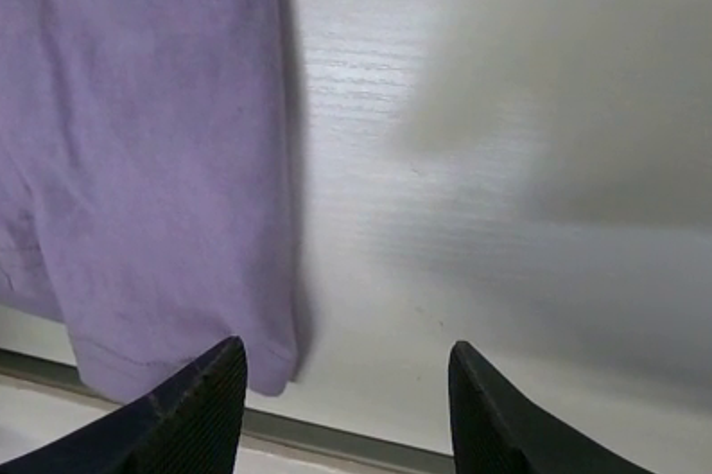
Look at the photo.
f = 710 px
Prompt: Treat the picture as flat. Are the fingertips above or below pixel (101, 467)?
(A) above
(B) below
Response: (A)

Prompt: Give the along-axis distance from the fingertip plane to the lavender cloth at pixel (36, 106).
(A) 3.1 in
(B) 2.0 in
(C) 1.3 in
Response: (A)

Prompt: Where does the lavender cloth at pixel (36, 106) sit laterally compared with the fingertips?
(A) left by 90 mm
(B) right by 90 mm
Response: (A)

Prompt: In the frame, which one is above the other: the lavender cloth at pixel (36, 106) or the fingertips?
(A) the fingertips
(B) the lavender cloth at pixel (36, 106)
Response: (B)

